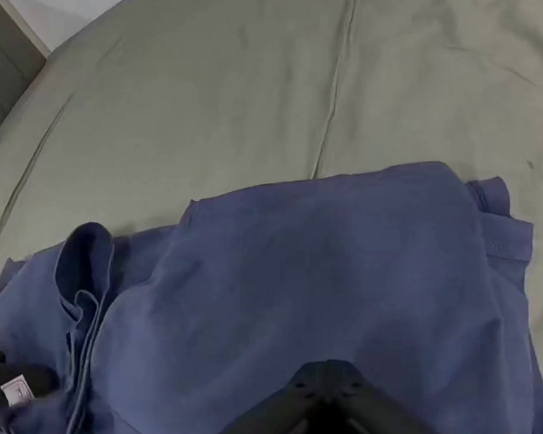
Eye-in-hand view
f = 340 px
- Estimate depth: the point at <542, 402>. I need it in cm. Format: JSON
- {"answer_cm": 9.6}
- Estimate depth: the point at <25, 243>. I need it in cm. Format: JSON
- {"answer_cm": 34.4}
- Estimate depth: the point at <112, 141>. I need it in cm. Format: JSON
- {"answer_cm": 35.8}
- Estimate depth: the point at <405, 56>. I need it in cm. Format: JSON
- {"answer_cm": 24.3}
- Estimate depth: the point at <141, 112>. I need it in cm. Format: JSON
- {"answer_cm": 36.4}
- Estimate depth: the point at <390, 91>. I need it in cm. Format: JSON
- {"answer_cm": 22.8}
